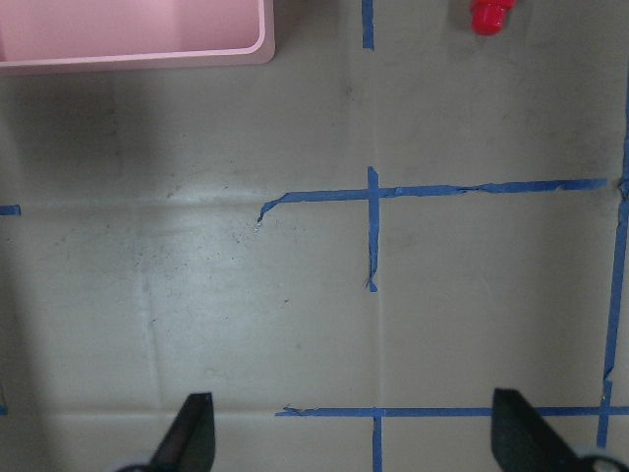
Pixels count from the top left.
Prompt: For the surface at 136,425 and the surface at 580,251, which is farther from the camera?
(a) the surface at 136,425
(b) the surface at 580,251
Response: (a) the surface at 136,425

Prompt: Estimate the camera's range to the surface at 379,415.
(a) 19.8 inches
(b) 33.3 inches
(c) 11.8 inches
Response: (a) 19.8 inches

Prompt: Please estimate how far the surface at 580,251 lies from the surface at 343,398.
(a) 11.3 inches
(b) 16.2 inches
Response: (a) 11.3 inches

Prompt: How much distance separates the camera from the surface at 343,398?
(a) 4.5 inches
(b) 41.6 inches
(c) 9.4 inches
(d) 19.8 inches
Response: (d) 19.8 inches

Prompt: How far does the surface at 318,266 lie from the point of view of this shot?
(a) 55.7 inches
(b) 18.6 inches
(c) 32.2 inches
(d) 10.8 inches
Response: (b) 18.6 inches

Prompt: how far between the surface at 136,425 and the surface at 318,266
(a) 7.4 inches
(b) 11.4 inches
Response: (b) 11.4 inches

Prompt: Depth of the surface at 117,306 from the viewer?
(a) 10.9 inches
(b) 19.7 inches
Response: (b) 19.7 inches

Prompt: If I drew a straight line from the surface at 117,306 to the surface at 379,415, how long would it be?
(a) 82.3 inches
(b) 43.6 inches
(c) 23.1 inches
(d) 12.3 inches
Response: (d) 12.3 inches

